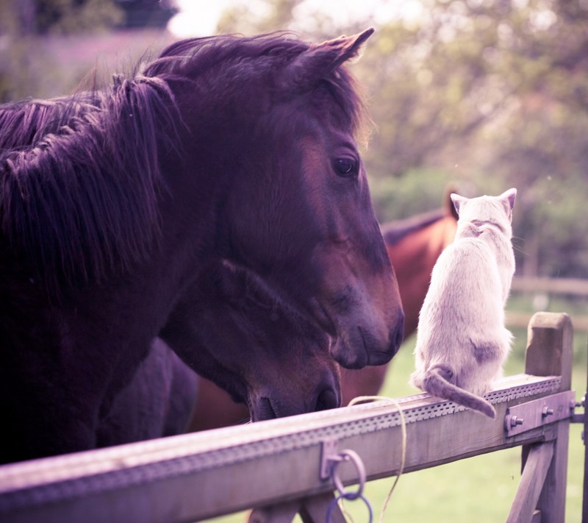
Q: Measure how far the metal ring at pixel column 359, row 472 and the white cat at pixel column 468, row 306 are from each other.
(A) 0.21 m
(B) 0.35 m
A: B
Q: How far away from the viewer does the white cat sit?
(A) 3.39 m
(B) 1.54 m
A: B
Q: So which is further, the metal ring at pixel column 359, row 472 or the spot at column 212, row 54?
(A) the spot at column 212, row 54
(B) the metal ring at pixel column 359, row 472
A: A
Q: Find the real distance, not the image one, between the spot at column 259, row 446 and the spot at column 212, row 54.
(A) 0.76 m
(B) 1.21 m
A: A
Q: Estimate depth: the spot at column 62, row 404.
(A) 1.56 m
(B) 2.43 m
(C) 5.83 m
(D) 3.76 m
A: A
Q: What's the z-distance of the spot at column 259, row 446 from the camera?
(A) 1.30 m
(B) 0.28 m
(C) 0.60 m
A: A
